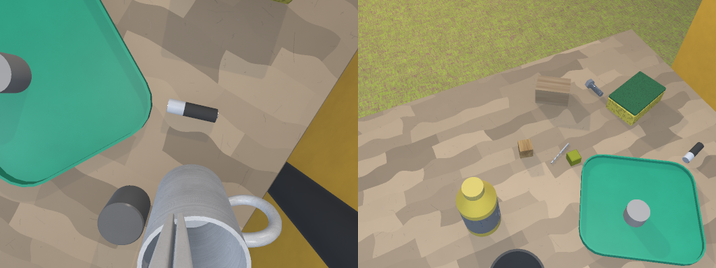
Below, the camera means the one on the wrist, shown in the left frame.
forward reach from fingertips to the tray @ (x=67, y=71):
10.7 cm
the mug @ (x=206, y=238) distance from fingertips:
10.4 cm
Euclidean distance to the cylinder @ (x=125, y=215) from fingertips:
8.7 cm
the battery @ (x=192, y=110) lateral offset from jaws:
1.2 cm to the right
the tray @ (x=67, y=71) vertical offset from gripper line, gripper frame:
9.7 cm up
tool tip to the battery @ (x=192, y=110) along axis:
9.5 cm
